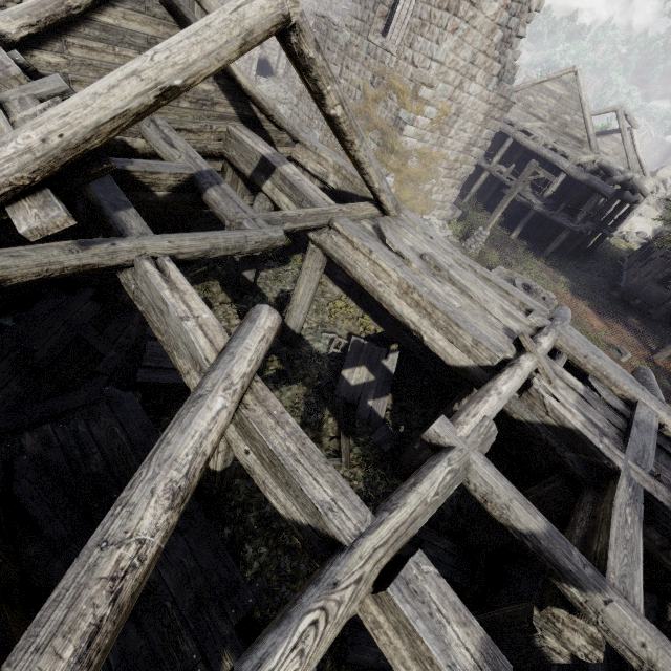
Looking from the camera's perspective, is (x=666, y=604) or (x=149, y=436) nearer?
(x=149, y=436)

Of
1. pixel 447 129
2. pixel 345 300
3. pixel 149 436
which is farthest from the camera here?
pixel 447 129

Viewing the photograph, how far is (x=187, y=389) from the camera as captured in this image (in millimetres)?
8797

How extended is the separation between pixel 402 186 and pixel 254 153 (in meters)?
9.27

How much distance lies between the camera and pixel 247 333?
12.1 feet

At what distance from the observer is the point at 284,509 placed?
3398mm

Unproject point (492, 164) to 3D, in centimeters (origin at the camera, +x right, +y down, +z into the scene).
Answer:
(1046, -1144, 2239)

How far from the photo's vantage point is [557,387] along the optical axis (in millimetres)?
5867

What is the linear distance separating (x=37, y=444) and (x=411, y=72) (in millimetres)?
15735

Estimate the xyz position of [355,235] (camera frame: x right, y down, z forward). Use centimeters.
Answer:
(42, -206, 689)

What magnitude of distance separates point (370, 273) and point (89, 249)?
464cm

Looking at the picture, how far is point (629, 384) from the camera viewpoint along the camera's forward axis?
6.34 m

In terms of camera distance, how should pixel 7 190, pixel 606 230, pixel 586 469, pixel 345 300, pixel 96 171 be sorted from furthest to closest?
pixel 606 230 → pixel 345 300 → pixel 586 469 → pixel 96 171 → pixel 7 190

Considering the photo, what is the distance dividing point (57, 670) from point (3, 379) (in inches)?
313

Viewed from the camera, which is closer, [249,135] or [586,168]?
[249,135]

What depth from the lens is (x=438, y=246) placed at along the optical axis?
8180 millimetres

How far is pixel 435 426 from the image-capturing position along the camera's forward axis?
410 centimetres

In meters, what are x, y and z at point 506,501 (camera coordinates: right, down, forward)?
(1.89, 1.83, 3.69)

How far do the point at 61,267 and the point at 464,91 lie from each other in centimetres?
1557

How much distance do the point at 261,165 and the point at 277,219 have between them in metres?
2.82

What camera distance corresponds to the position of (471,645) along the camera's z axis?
2.66 m

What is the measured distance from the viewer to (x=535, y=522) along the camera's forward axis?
3564 mm

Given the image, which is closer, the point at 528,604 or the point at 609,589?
the point at 609,589
